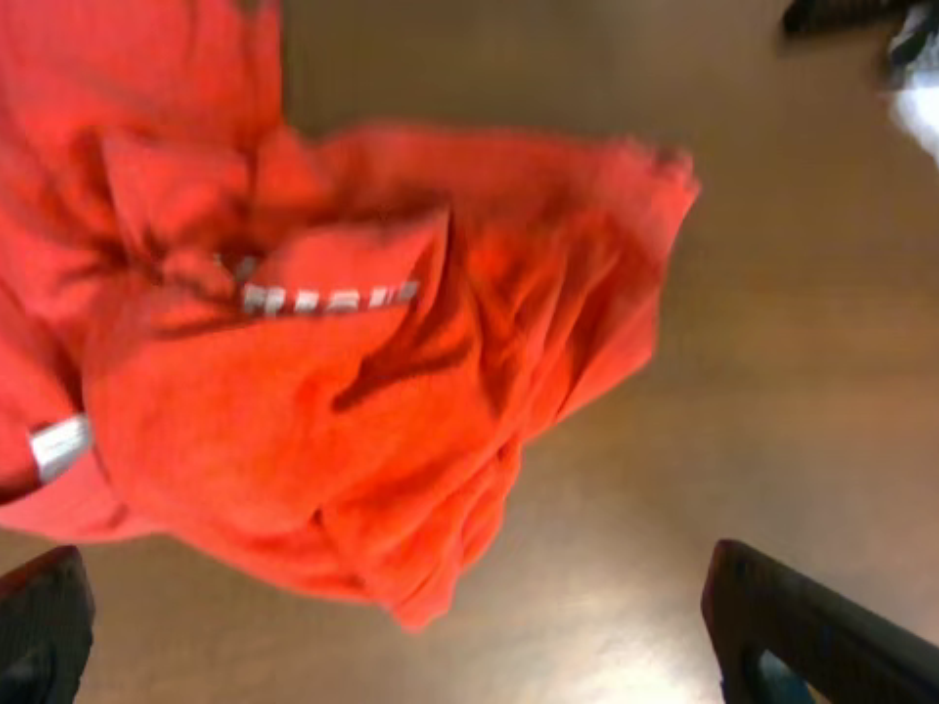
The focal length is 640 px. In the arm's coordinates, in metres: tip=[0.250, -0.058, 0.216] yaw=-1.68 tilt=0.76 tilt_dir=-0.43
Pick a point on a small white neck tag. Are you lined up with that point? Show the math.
Small white neck tag: at (59, 442)
Going straight down, the gripper lands at: (264, 538)
Offset right in the picture ≈ -0.094 m
Offset up in the picture ≈ 0.041 m
Picture right, in the arm's axes = (cos(yaw), sin(yaw)) = (cos(-1.68), sin(-1.68)) = (-0.109, -0.994)
Picture up, in the arm's axes = (-sin(yaw), cos(yaw)) = (0.994, -0.109)
Move = offset right × picture right + offset up × picture up = -0.094 × (-0.109, -0.994) + 0.041 × (0.994, -0.109) = (0.051, 0.089) m
Goal = tip + move = (0.250, -0.058) + (0.051, 0.089) = (0.301, 0.031) m
Distance to move = √(0.051² + 0.089²) = 0.103 m
Lined up (within 0.02 m)? 0.103 ≥ 0.02, so no
